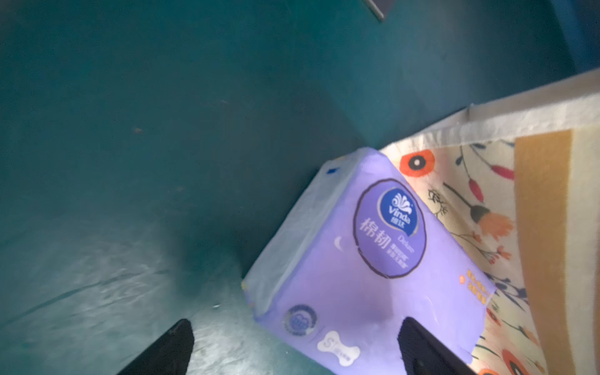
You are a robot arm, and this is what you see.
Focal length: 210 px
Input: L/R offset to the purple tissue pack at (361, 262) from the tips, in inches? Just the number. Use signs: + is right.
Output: +1
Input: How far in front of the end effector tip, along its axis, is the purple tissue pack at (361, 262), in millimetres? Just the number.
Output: 10
